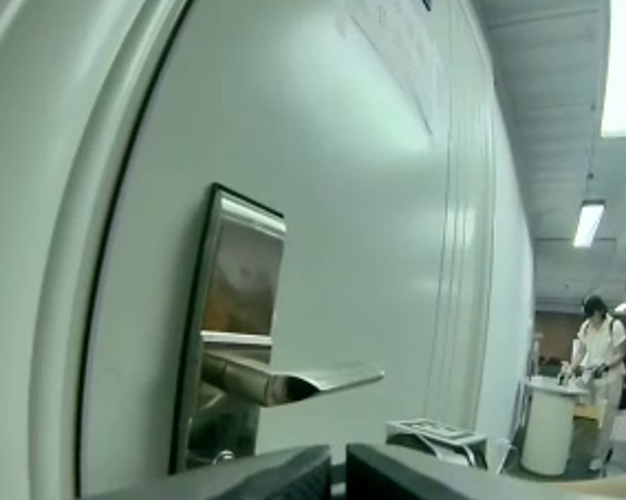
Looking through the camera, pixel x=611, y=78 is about 1.04 metres away.
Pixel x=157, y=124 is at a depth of 0.19 metres.
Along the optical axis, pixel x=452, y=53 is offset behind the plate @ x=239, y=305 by 0.49 metres.
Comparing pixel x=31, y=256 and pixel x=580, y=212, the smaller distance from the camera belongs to pixel x=31, y=256.
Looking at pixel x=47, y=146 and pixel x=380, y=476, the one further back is pixel x=47, y=146.
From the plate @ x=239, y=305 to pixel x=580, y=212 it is 3.02 metres.
